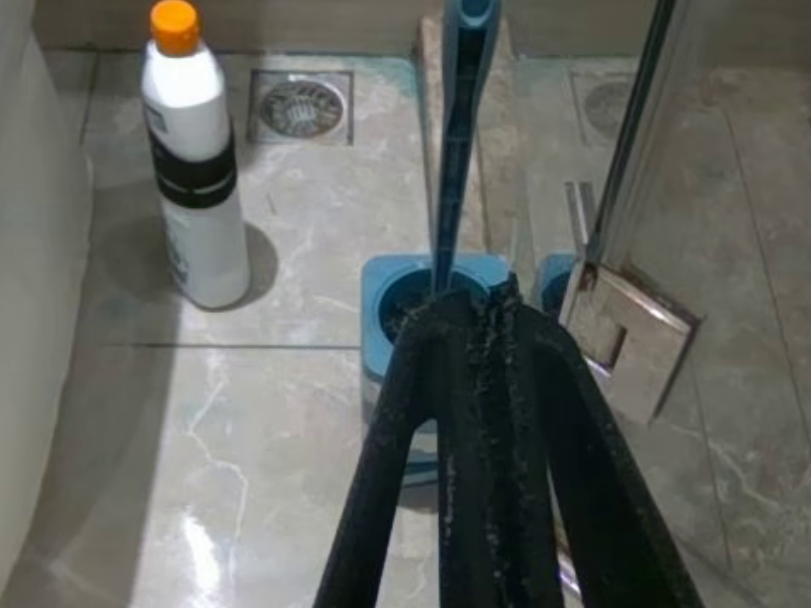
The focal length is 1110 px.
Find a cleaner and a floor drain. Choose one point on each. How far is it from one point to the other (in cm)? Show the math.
Cleaner: pixel (183, 81), depth ≈ 75.8 cm
Floor drain: pixel (296, 94), depth ≈ 109.5 cm
Offset across the image ≈ 9.5 cm
Depth offset = 109.5 - 75.8 = 33.7 cm
Distance = sqrt(offset across the image^2 + depth offset^2) = sqrt(9.5^2 + 33.7^2) = 35.0 cm
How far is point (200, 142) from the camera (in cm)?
78.9
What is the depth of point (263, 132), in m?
1.066
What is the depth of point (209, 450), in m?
0.878
